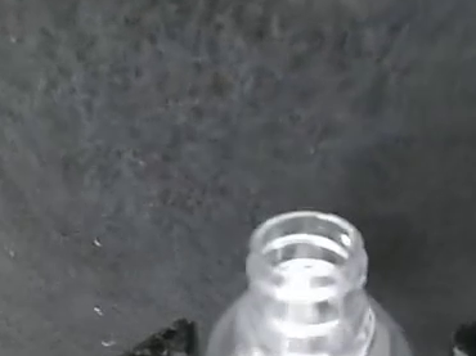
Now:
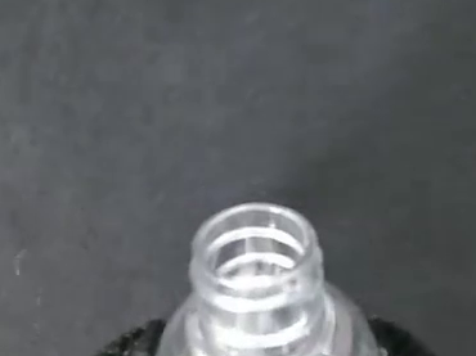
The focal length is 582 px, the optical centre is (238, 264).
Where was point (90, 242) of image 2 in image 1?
[190, 307]
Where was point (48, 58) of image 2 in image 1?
[213, 131]
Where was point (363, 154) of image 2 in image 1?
out of view
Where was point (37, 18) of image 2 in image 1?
[217, 90]
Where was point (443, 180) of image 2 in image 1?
out of view
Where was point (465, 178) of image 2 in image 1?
out of view
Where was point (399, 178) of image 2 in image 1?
out of view
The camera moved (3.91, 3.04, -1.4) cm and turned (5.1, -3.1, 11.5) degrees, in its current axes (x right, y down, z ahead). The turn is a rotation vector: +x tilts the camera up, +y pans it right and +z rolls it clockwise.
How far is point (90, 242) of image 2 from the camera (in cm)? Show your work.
Match in image 1: (190, 307)
Lens distortion: small
Corrected for the turn = (190, 307) rotated by (-5.1, 3.1, -11.5) degrees = (236, 365)
Disparity in x = 236 - 90 = 146 px
Pixels from centre = 236 - 238 = -2 px
Depth = (focal length · move right - pixels from centre · move ahead) / disparity = (582 · 3.91 - (-2) · (-1.4)) / 146 = (2275.62 - 2.8) / 146 = 2272.82 / 146 = 15.6 cm
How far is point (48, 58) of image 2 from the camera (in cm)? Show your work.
Match in image 1: (213, 131)
Lens distortion: small
Corrected for the turn = (213, 131) rotated by (-5.1, 3.1, -11.5) degrees = (224, 189)
Disparity in x = 224 - 48 = 176 px
Pixels from centre = 224 - 238 = -14 px
Depth = (focal length · move right - pixels from centre · move ahead) / disparity = (582 · 3.91 - (-14) · (-1.4)) / 176 = (2275.62 - 19.6) / 176 = 2256.02 / 176 = 12.8 cm
